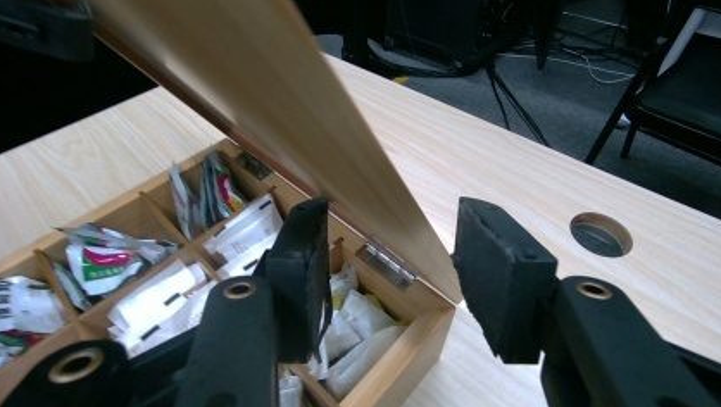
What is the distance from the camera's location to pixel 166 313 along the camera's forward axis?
0.720 ft

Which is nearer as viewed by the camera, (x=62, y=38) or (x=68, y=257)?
(x=62, y=38)

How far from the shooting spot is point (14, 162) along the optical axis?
1.371 feet

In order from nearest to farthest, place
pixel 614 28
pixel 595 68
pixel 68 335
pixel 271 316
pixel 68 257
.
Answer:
1. pixel 271 316
2. pixel 68 335
3. pixel 68 257
4. pixel 595 68
5. pixel 614 28

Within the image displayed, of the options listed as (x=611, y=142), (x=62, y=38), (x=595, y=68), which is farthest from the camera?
(x=595, y=68)

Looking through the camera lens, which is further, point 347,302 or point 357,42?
point 357,42

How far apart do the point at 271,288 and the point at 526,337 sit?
0.051 metres

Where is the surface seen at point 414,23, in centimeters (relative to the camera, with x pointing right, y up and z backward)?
(23.9, 79.5, -164.1)

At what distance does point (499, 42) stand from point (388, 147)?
160.3 centimetres

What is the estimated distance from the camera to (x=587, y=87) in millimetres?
1627

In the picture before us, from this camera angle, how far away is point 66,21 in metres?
0.177

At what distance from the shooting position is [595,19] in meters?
1.908

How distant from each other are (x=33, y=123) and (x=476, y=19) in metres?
1.494

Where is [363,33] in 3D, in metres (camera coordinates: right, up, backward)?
(0.011, 0.716, -1.570)

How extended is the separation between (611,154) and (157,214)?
1495mm

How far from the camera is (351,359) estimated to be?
19.9 cm

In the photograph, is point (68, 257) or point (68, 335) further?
point (68, 257)

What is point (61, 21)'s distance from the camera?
6.93 inches

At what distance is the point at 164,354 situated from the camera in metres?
0.060

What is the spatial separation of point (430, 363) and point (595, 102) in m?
1.686

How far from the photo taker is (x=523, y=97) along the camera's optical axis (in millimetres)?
1594

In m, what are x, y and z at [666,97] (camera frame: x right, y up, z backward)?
(0.687, 0.238, -0.835)

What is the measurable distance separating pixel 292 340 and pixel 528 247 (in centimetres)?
5.0
